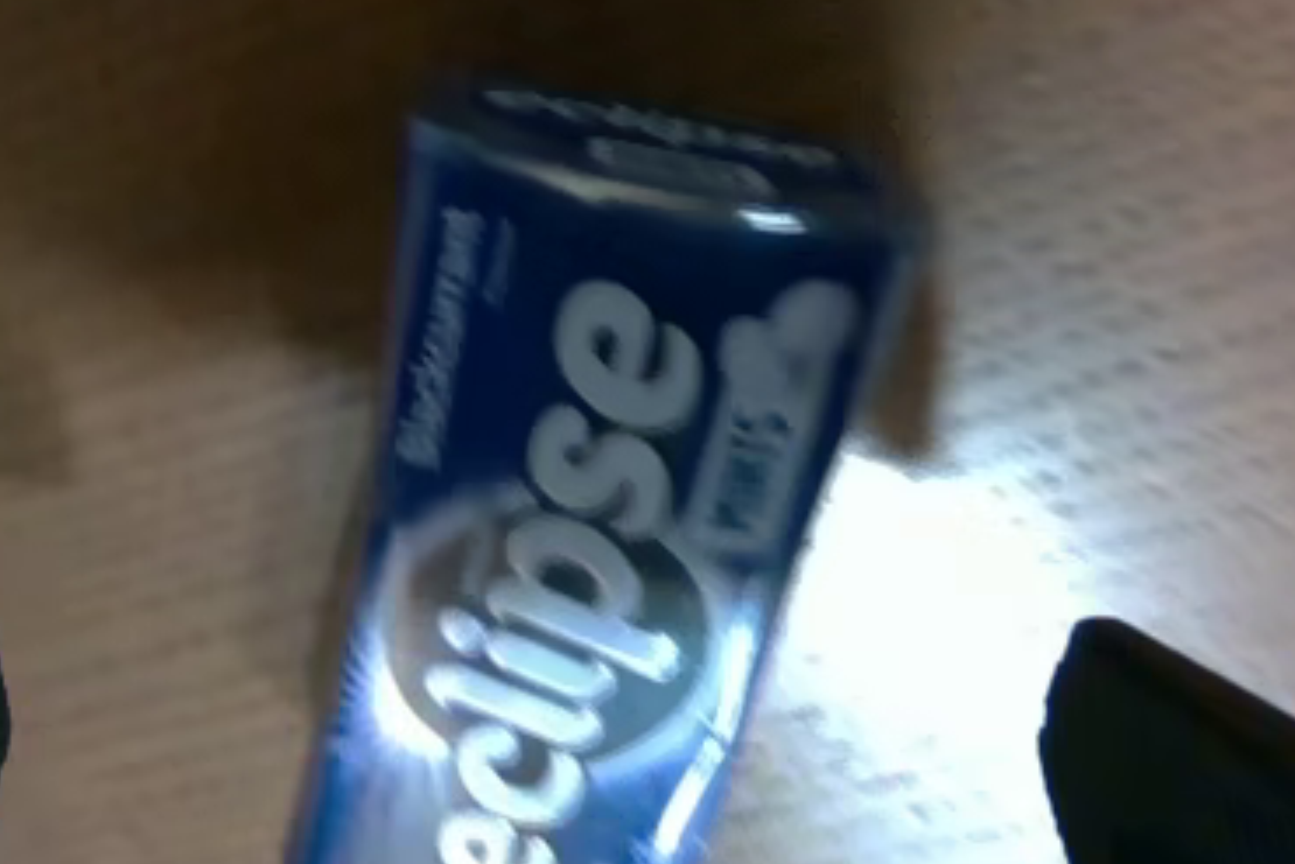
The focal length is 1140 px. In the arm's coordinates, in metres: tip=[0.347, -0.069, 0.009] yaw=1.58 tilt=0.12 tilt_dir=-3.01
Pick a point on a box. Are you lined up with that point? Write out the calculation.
Box: pixel (652, 253)
Going straight down, the gripper lands at: (504, 676)
Gap right in the image ≈ 0.010 m
Gap up in the image ≈ 0.039 m
Image right, in the arm's axes = (cos(yaw), sin(yaw)) = (cos(1.58), sin(1.58)) = (-0.009, 1.000)
Image up, in the arm's axes = (-sin(yaw), cos(yaw)) = (-1.000, -0.009)
Move = gap right × image right + gap up × image up = 0.010 × (-0.009, 1.000) + 0.039 × (-1.000, -0.009) = (-0.039, 0.010) m
New position = tip + move = (0.347, -0.069) + (-0.039, 0.010) = (0.308, -0.059) m
Distance to move = √((-0.039)² + 0.010²) = 0.040 m
Lined up (within 0.02 m)? 0.040 ≥ 0.02, so no
